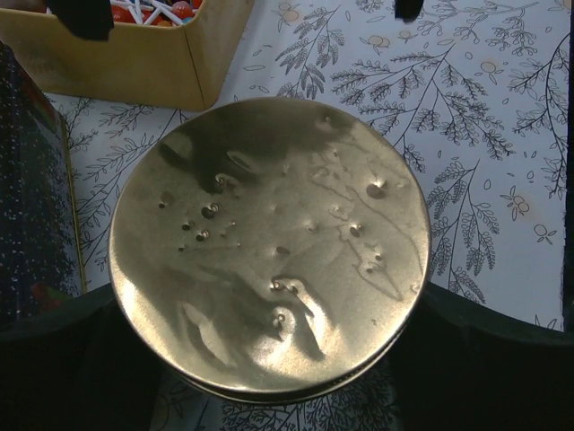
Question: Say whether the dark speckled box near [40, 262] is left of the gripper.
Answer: Yes.

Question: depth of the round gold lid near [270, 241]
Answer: 86 mm.

